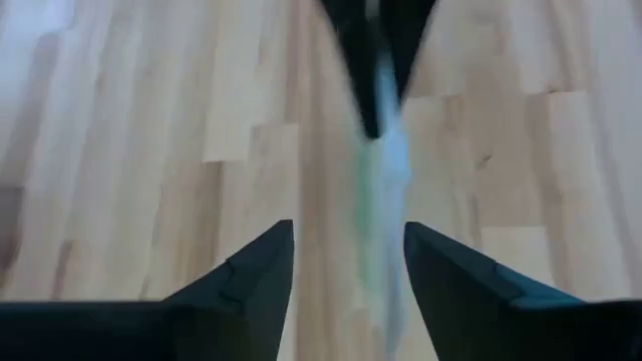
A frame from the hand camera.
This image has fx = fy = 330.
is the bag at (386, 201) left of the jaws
no
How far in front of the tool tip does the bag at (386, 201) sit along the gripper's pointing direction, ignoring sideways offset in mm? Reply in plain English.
Looks like 136 mm.
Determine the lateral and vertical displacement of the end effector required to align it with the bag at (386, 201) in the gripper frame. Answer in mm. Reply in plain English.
It's 39 mm to the right and 44 mm down in the gripper's frame.
